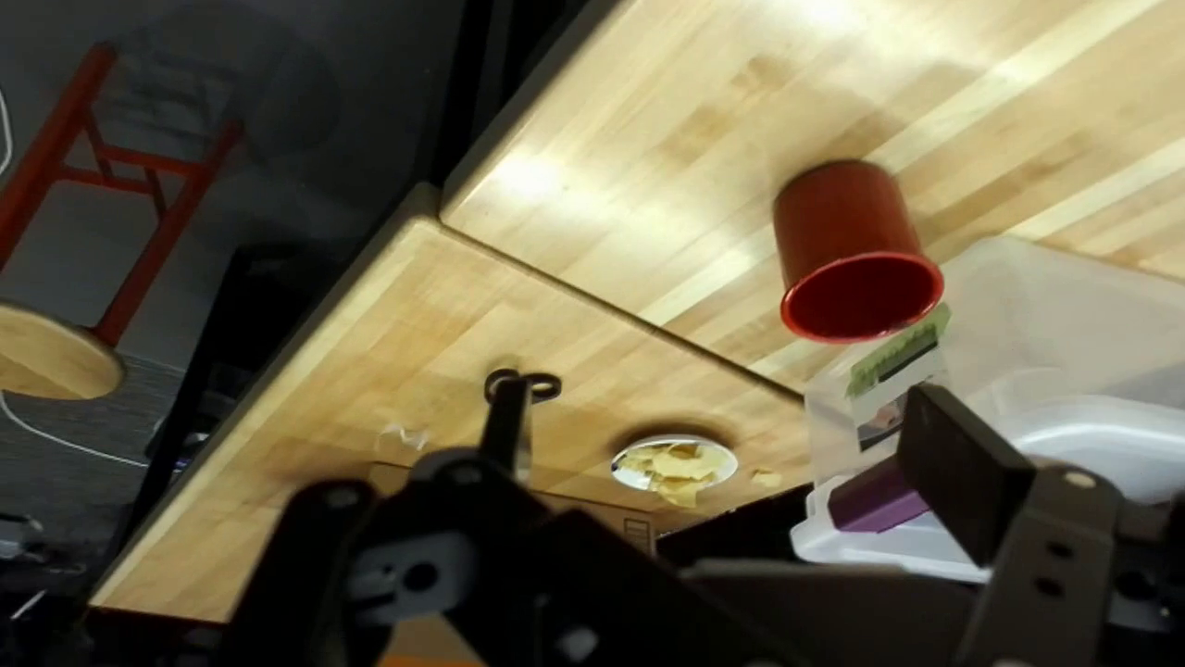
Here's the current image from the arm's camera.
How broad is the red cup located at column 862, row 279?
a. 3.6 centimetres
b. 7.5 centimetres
b

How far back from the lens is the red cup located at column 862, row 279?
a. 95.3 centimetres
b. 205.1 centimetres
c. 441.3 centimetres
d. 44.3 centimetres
d

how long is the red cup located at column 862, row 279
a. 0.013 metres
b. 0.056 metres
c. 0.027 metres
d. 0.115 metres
d

